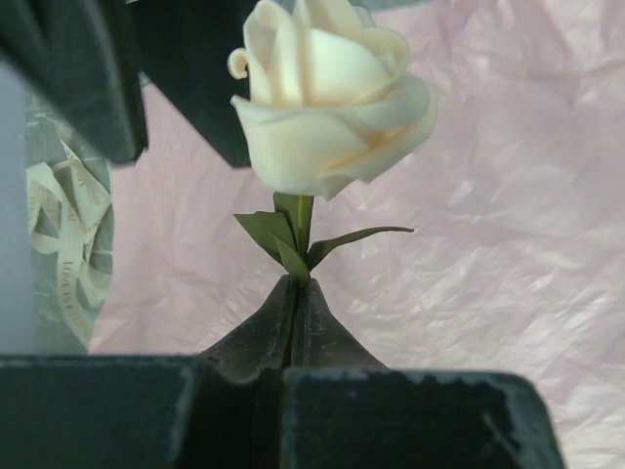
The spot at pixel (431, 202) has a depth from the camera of 35 cm.
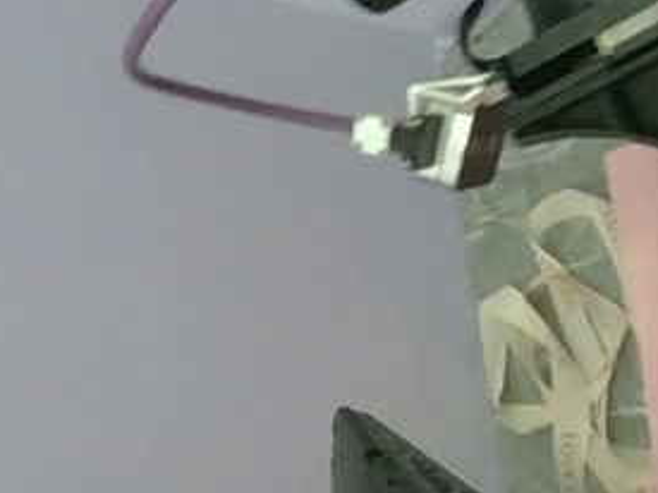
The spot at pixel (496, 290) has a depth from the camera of 88 cm.
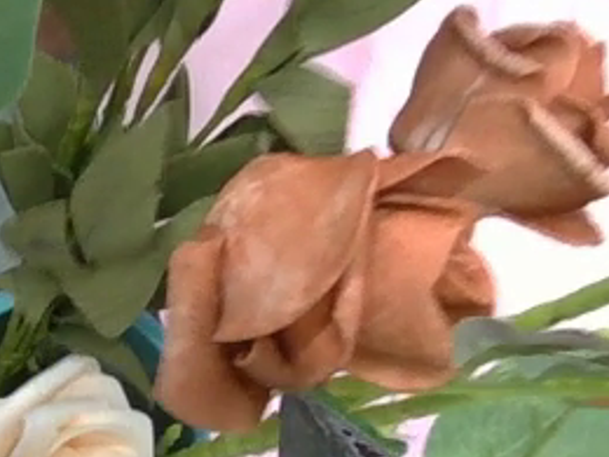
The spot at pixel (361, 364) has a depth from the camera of 14 cm.
